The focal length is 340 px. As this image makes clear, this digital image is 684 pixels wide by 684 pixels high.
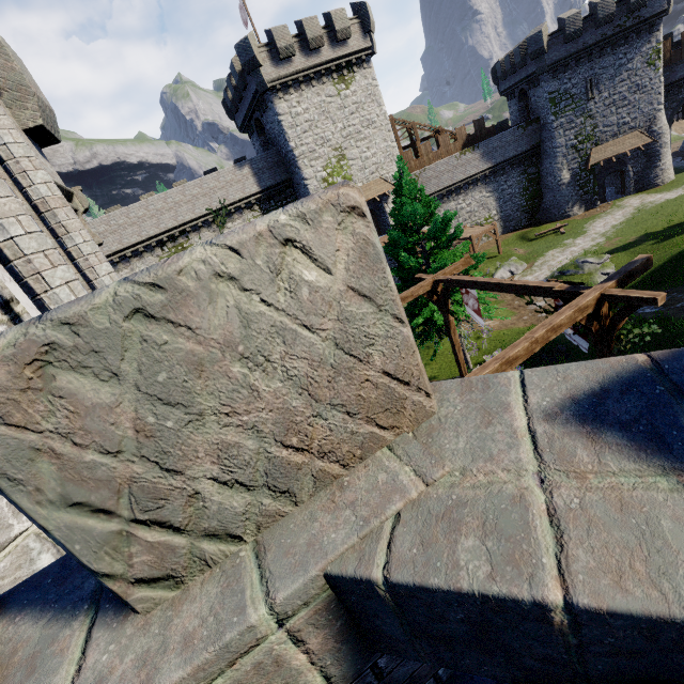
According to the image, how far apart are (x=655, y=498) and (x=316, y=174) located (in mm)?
31877

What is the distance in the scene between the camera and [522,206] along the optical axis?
38312 millimetres

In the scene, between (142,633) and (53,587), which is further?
(53,587)

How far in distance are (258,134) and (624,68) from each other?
113 feet

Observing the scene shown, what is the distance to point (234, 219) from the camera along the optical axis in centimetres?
3000

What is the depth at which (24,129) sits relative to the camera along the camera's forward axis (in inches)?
299

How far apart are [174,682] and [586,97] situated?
152 feet

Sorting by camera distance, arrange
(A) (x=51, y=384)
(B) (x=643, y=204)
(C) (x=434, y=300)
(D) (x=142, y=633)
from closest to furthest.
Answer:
(A) (x=51, y=384)
(D) (x=142, y=633)
(C) (x=434, y=300)
(B) (x=643, y=204)

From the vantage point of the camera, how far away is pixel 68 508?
3.26 ft

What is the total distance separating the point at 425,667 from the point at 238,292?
172 cm

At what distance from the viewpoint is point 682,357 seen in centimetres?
125

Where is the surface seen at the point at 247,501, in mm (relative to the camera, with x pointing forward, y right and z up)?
(1221, -338, -570)

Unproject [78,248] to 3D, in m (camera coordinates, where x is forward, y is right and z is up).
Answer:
(7.09, -5.46, 1.94)

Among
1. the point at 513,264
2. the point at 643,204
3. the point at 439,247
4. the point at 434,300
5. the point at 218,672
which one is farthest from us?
the point at 643,204

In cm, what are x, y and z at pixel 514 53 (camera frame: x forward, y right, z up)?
(3369, 1700, 2837)

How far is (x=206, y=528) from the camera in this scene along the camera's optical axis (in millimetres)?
1181

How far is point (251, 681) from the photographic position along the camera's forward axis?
1059 millimetres

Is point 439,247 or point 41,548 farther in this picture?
point 439,247

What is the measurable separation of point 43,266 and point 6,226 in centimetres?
58

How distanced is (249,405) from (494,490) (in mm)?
835

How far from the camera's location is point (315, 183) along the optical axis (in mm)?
29188

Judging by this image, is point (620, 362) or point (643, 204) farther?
point (643, 204)

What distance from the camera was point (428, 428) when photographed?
1.44 m
